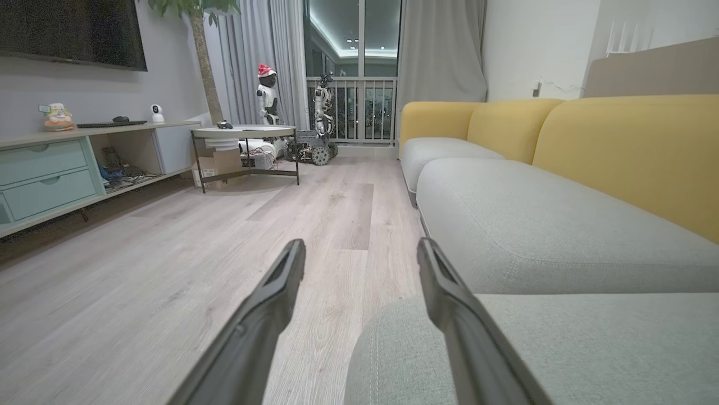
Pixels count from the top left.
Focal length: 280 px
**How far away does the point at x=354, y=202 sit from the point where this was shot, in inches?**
About 76 in

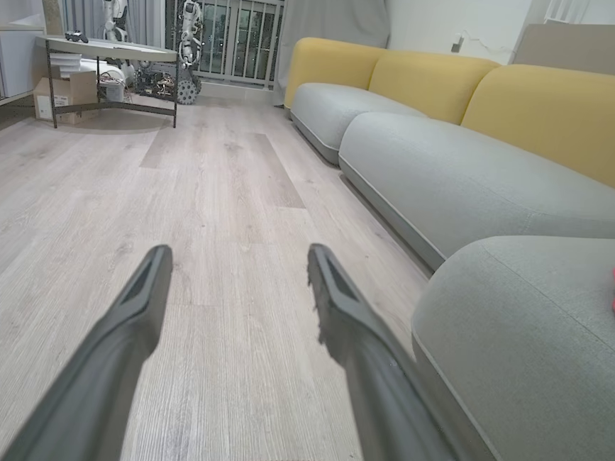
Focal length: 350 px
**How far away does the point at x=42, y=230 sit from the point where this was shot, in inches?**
About 37 in

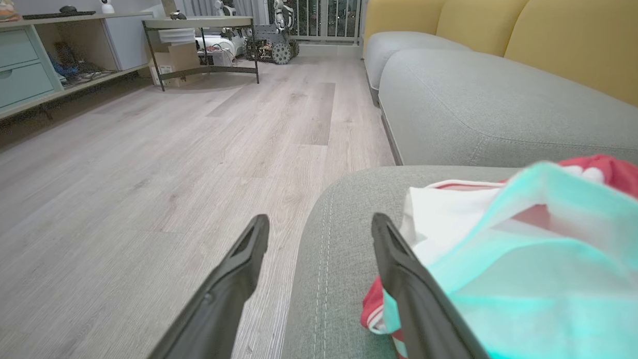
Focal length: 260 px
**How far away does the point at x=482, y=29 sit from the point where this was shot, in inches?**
About 58 in

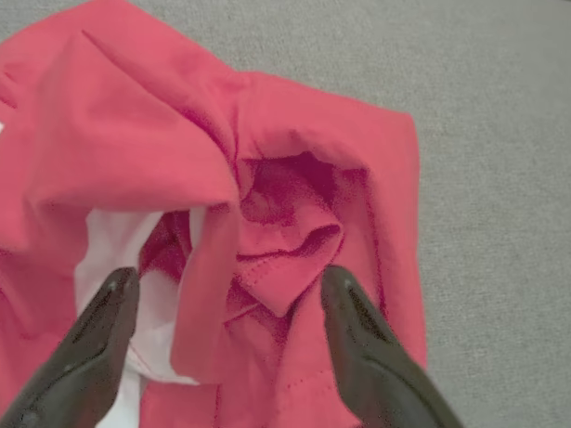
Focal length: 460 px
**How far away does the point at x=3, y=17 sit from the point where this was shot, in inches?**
About 10 in

